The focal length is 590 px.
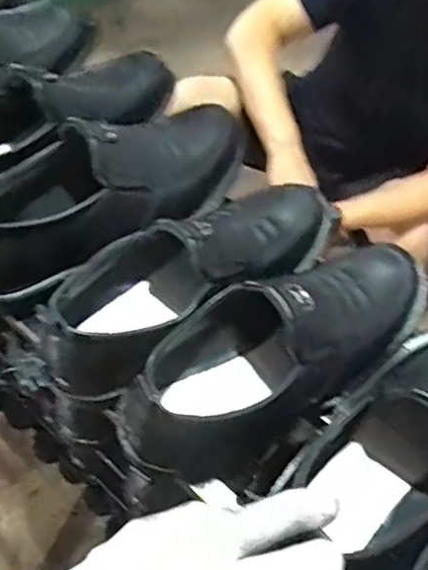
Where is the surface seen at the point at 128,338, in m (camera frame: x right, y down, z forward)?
(-0.061, 0.039, 0.419)

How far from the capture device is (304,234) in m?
0.504

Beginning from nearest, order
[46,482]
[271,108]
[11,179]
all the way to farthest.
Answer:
[11,179] → [271,108] → [46,482]

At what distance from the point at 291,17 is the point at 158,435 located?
97.6 centimetres

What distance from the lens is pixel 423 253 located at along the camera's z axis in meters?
1.241

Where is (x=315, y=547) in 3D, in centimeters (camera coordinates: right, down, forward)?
(5.5, 14.2, 30.8)

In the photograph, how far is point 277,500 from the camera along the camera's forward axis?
0.323m

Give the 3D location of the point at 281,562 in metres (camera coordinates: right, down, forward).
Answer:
(0.036, 0.149, 0.305)

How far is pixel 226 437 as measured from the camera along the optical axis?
1.400 ft

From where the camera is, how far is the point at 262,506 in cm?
32.3

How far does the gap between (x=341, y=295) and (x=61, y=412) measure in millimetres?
341

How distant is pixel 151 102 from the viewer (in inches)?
24.50

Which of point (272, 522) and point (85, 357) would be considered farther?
point (85, 357)

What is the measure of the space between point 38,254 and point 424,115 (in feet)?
3.059

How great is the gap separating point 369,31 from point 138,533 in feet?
3.556

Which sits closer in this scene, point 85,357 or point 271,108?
point 85,357

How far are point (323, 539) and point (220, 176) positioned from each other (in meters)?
0.356

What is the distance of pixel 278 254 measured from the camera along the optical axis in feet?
1.581

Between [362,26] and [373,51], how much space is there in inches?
2.02

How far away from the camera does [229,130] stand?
0.579m

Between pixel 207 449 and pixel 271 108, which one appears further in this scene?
pixel 271 108

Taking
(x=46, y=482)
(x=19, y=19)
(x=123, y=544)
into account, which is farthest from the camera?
(x=46, y=482)

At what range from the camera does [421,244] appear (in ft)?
4.063
